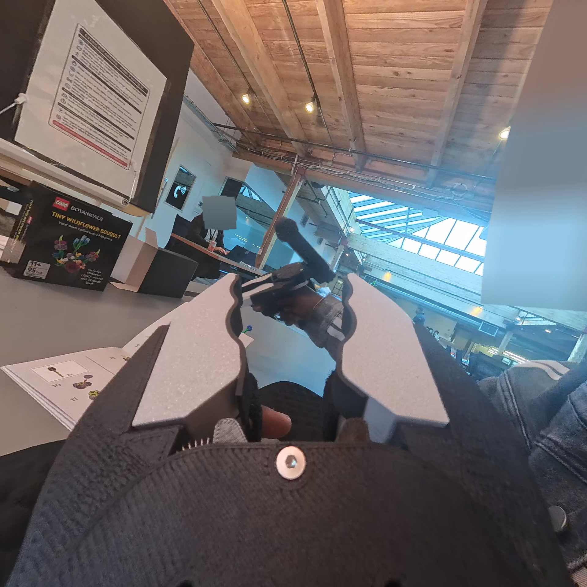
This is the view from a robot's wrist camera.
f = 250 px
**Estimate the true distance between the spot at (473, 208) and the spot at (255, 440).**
484.8 cm

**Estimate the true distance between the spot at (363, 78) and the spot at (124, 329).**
396.6 cm

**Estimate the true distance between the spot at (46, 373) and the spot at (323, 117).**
485.2 cm

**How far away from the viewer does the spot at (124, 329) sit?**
34.0 cm

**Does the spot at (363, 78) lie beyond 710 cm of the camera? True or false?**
false

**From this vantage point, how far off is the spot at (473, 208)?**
383.0 cm

